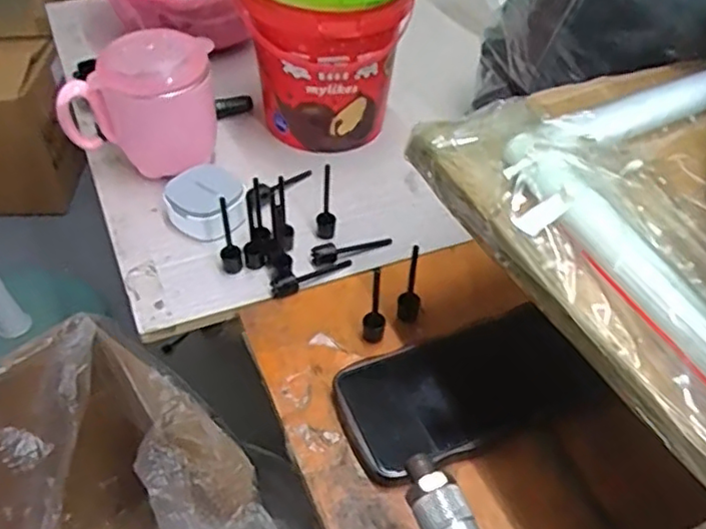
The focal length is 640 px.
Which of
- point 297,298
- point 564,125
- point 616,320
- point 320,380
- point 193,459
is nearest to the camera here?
point 616,320

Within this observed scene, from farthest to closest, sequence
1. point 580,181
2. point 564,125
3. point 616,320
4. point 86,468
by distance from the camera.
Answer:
1. point 86,468
2. point 564,125
3. point 580,181
4. point 616,320

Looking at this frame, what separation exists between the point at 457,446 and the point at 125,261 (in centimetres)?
26.9

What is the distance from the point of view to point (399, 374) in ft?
1.270

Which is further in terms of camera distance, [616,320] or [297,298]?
[297,298]

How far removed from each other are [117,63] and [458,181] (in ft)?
0.935

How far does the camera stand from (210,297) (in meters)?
0.445

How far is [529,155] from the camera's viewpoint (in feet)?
1.043

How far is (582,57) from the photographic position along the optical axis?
44.9 cm

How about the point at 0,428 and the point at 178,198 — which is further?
the point at 0,428

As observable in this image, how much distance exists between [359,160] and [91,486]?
66.0cm

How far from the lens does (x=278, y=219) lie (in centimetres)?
45.4

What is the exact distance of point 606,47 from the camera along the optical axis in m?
0.436

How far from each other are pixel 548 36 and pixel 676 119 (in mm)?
131

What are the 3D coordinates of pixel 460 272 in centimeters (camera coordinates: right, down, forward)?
(7.6, 0.6, 45.7)

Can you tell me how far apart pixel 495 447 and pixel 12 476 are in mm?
655

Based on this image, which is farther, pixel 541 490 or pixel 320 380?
pixel 320 380

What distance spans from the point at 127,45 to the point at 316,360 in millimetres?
267

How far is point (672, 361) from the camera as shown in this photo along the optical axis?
0.800ft

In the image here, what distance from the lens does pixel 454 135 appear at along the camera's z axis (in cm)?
35.0

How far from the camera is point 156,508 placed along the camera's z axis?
2.214 ft

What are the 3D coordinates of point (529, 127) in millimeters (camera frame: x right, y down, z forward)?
(93, -72, 342)

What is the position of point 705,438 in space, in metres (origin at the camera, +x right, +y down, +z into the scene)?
(0.127, 0.062, 0.224)
